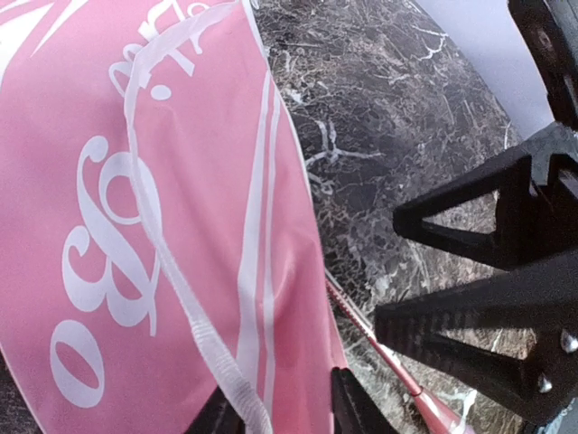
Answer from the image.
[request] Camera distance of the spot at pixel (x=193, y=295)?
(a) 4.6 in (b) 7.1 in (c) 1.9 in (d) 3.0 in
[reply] (a)
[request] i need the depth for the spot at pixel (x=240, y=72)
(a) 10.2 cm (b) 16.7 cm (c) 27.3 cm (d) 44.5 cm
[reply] (b)
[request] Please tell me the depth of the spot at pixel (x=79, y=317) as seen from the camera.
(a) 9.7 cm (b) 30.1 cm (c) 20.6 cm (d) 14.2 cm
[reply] (a)
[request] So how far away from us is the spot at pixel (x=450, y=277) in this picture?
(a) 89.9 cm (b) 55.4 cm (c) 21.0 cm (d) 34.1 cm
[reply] (c)
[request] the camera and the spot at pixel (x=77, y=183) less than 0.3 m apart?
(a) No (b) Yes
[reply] (b)
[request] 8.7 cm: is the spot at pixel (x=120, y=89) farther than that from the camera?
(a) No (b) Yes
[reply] (b)
